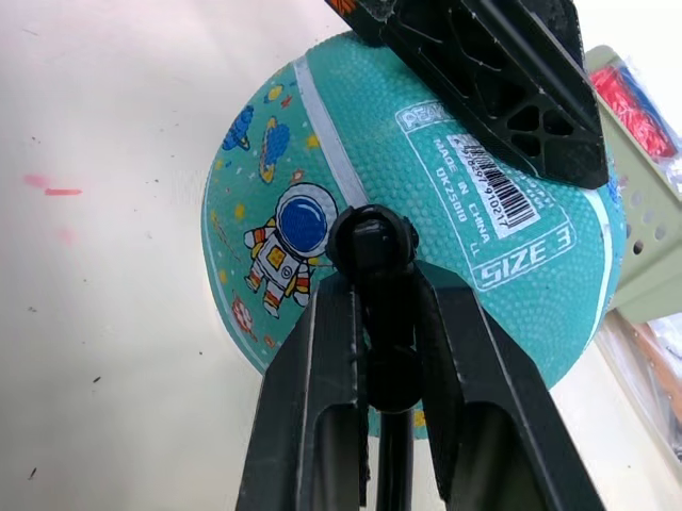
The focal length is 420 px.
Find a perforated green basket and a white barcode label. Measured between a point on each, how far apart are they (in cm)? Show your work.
Perforated green basket: pixel (650, 287), depth ≈ 41.2 cm
White barcode label: pixel (509, 210), depth ≈ 10.6 cm
Difference in the image plane ≈ 27.0 cm
Depth difference = 41.2 - 10.6 = 30.6 cm
Straight-line distance = √(difference in the image plane² + depth difference²) = √(27.0² + 30.6²) = 40.8 cm
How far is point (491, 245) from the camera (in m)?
0.104
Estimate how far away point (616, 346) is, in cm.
45.7
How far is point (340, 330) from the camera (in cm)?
7.1
